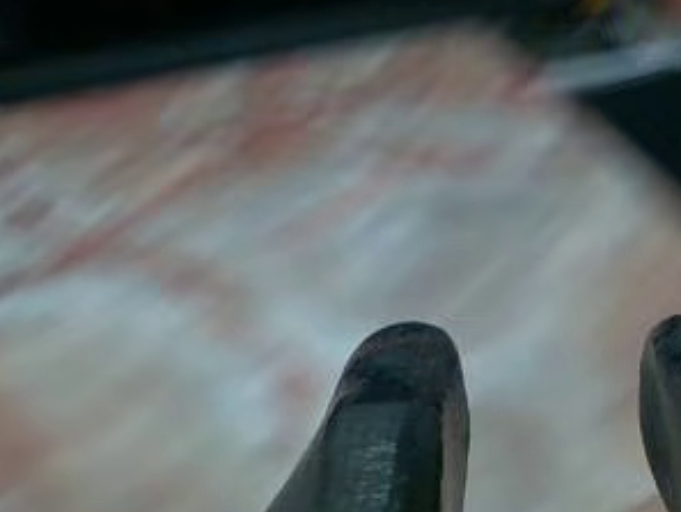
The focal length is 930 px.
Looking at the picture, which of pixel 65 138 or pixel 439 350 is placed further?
pixel 65 138

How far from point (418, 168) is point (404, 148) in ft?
0.127

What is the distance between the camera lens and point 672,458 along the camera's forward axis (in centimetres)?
9.0

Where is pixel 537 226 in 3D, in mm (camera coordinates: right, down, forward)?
(93, -14, 430)

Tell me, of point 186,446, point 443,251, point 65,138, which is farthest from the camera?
point 65,138

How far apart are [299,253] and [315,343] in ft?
0.278

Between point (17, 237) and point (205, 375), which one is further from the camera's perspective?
point (17, 237)

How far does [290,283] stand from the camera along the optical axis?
0.423 metres

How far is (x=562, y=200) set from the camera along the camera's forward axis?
450mm

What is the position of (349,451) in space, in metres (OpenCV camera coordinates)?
(0.001, 0.014, 0.068)

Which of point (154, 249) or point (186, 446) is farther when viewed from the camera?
point (154, 249)

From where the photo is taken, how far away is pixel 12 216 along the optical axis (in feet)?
1.870

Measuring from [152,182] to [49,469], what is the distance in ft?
0.907

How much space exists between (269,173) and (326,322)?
7.41 inches

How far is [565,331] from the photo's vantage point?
347 millimetres

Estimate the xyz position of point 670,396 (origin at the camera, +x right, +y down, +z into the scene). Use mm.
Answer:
(33, 14, 89)

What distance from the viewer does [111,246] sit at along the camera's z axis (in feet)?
1.631

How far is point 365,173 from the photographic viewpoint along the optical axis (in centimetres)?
52.6

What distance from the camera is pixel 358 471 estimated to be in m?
0.066

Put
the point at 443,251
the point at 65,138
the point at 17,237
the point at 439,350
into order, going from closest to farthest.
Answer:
the point at 439,350 < the point at 443,251 < the point at 17,237 < the point at 65,138

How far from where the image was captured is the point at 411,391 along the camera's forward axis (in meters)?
0.075

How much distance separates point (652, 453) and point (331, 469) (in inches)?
2.06

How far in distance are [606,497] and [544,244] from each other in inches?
6.55
